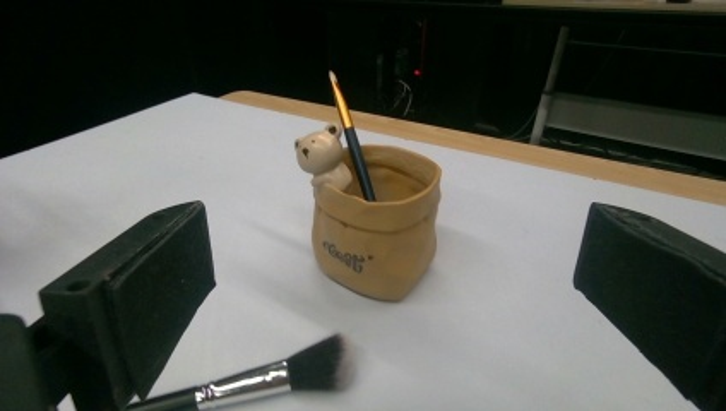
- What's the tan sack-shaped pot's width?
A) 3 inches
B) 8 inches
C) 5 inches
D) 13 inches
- A
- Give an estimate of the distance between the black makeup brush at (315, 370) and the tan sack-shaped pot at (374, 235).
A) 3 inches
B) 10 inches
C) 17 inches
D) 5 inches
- A
